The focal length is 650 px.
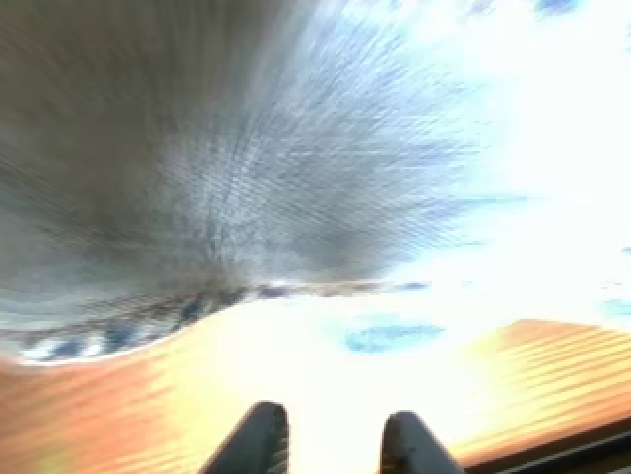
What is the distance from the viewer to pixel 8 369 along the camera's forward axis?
16.1 cm

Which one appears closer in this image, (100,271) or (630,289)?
(100,271)

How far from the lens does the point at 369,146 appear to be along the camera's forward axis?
13.4 centimetres

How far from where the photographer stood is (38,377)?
16.6 cm

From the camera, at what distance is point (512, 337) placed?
0.203 meters

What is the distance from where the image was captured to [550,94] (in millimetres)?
134

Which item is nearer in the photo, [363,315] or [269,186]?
[269,186]

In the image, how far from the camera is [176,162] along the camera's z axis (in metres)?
0.127

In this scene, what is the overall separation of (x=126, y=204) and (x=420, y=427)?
0.077 meters

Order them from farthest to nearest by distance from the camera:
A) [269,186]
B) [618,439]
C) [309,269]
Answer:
[618,439], [309,269], [269,186]

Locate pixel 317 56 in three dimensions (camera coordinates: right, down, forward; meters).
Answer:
(0.000, -0.033, 0.116)

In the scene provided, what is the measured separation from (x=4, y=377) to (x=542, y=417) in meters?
0.190

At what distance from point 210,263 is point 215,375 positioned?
0.046 m

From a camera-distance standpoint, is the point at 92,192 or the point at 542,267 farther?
the point at 542,267

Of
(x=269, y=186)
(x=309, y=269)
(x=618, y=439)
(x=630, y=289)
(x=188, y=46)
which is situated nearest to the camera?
(x=188, y=46)

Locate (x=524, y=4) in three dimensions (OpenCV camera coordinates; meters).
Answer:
(0.039, -0.043, 0.117)

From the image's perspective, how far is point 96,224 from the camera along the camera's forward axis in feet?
0.440

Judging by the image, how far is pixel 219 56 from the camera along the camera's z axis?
0.113 meters

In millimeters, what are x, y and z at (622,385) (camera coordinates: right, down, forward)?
(118, 57, 247)

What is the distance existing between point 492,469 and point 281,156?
19.9 centimetres

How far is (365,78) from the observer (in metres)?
0.122

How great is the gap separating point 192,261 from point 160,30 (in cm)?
5.7

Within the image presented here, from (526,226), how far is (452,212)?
2.3 centimetres
